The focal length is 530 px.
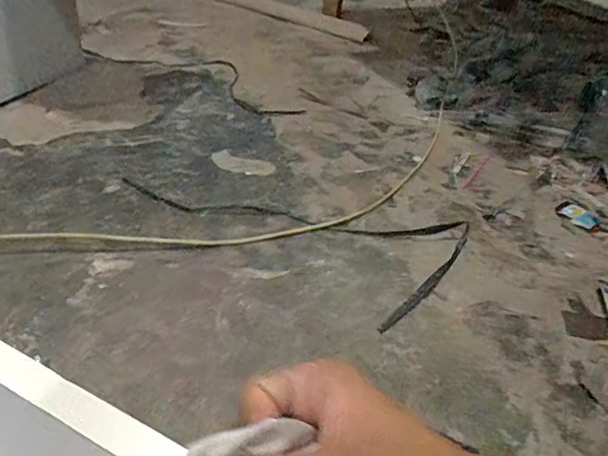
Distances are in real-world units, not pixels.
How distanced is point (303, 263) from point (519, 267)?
0.45m

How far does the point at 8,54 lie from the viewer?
1.50 metres

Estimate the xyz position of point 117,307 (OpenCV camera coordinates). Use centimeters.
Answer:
(-32.8, 14.0, 92.5)

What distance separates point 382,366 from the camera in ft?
2.90

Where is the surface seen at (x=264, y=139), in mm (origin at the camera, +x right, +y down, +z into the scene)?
(-109, -241, 1428)

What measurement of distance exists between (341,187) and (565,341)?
58.6cm

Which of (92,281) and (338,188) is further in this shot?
(338,188)

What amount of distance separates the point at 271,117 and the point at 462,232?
63.4 cm

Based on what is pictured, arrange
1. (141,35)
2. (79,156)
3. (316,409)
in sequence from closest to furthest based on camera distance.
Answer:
1. (316,409)
2. (79,156)
3. (141,35)

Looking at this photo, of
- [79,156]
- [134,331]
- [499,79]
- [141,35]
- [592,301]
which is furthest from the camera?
[141,35]

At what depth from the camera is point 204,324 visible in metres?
0.92

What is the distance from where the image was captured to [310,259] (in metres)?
1.08

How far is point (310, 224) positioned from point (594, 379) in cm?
60.5

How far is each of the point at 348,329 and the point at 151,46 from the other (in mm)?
1462

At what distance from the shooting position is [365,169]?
135.4 centimetres

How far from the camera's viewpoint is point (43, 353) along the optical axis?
0.84 metres

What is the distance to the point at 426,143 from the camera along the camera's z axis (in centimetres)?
147.9

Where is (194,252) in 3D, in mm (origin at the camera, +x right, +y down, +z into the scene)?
(-221, 49, 1067)

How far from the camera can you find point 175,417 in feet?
2.57

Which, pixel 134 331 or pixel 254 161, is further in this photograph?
pixel 254 161

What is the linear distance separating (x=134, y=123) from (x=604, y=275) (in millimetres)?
1228

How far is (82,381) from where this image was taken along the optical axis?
2.658ft
